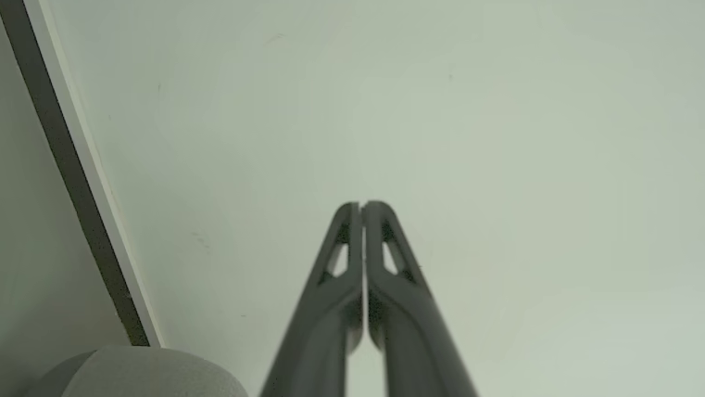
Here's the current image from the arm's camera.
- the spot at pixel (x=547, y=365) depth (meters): 0.975
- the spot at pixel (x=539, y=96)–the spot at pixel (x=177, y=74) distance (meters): 0.516
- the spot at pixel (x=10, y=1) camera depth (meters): 0.573
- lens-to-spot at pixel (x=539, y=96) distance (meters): 0.636
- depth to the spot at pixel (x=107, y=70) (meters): 0.633
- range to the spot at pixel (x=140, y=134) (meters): 0.692
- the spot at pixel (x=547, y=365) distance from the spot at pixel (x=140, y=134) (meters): 0.919
